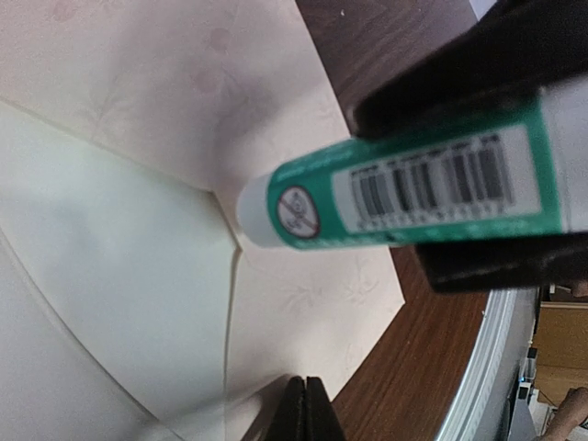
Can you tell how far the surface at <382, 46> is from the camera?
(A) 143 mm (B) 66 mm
A
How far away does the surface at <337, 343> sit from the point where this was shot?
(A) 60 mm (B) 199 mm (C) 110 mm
C
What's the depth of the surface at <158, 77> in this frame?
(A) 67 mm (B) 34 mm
A
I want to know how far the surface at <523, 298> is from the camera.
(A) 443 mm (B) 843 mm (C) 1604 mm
A
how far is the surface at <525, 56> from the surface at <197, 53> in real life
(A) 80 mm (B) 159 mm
A
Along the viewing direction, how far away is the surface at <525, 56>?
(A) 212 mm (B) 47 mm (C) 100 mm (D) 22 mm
D
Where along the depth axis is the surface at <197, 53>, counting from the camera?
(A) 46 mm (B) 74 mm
B
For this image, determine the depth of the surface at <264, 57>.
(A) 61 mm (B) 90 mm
B
